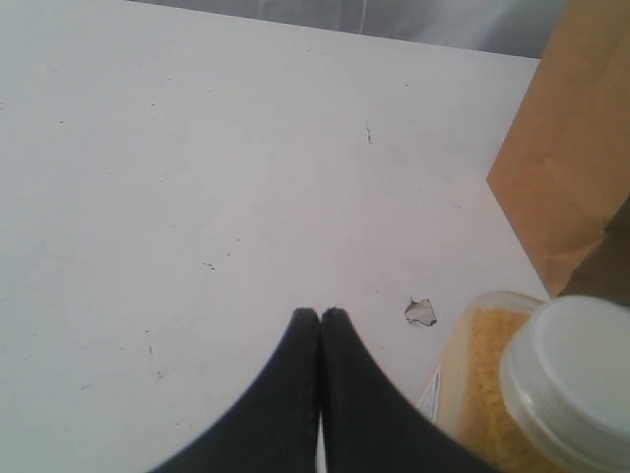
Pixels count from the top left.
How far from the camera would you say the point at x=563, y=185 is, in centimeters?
roughly 32.6 centimeters

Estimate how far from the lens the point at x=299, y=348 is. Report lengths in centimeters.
roughly 9.4 centimeters

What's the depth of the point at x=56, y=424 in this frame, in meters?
roughly 0.236 meters

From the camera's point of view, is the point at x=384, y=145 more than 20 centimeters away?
yes

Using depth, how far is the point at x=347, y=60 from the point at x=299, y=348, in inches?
roughly 22.0 inches

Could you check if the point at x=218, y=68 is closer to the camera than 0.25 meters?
no

